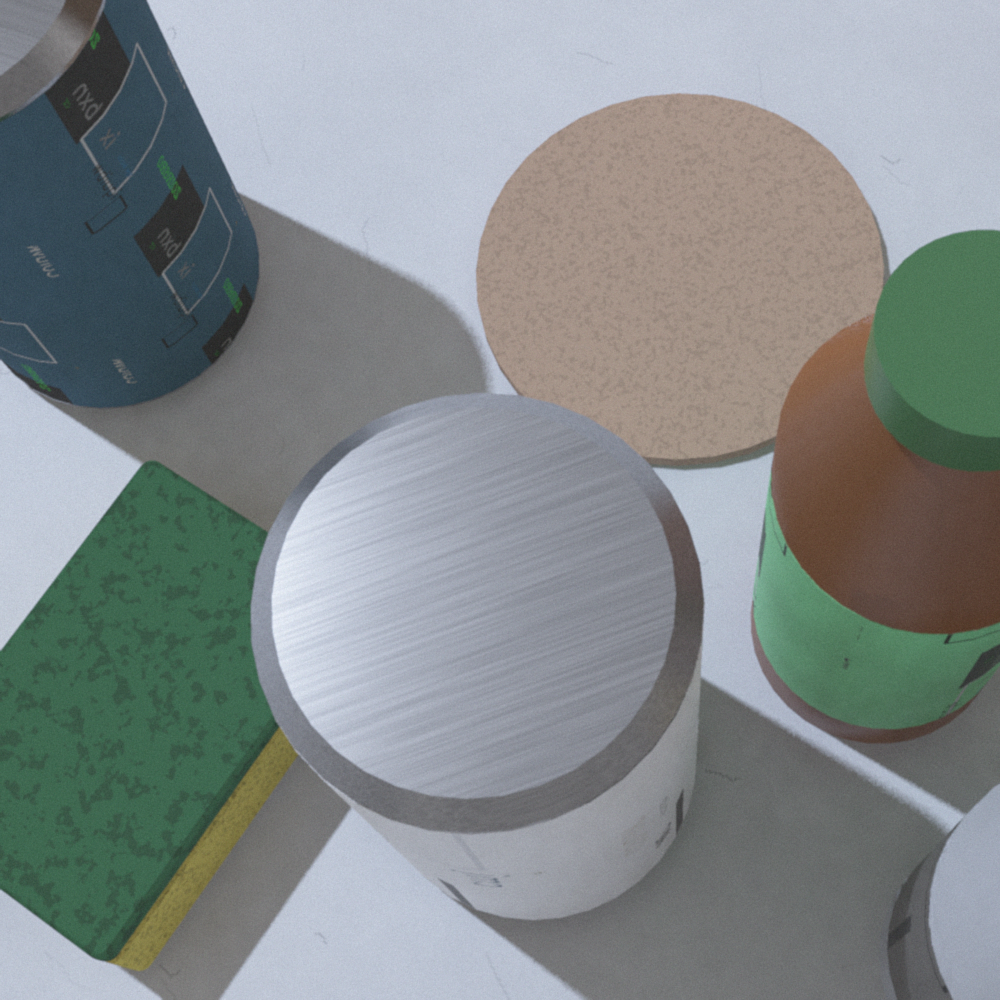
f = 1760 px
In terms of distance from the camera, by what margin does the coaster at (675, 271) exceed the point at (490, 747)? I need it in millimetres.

152

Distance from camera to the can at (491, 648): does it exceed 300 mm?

no

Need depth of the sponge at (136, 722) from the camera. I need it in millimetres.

345

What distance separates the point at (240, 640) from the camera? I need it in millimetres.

349

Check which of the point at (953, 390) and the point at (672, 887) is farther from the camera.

point at (672, 887)

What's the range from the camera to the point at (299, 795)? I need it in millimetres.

368

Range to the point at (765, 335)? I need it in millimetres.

388

